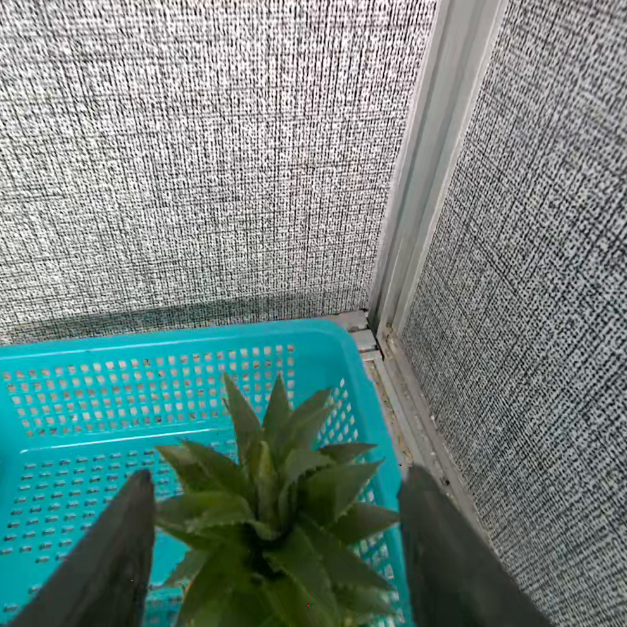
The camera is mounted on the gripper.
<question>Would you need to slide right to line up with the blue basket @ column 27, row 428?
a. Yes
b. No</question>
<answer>b. No</answer>
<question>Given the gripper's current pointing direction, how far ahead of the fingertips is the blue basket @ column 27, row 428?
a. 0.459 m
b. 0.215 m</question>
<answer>b. 0.215 m</answer>
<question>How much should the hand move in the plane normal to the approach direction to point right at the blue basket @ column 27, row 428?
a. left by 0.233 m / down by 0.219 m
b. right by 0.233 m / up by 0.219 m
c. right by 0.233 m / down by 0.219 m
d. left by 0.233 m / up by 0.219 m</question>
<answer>a. left by 0.233 m / down by 0.219 m</answer>
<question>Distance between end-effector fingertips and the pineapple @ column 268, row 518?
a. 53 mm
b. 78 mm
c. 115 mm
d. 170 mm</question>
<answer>b. 78 mm</answer>
